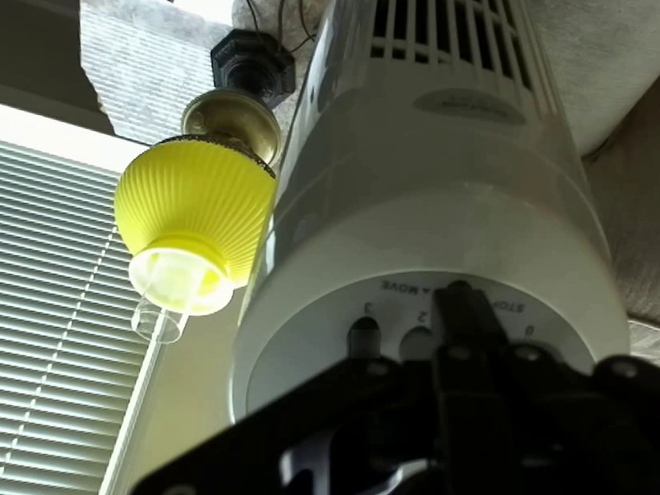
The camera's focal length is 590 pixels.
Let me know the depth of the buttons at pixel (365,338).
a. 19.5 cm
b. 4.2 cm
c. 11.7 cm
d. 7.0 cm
a
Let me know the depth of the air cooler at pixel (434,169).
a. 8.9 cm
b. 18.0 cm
b
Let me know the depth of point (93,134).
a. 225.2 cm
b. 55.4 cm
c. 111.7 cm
c
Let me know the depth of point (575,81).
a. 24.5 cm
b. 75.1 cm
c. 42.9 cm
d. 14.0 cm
b
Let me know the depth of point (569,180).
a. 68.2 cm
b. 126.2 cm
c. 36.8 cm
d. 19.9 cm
d
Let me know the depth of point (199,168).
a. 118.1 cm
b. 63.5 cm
b
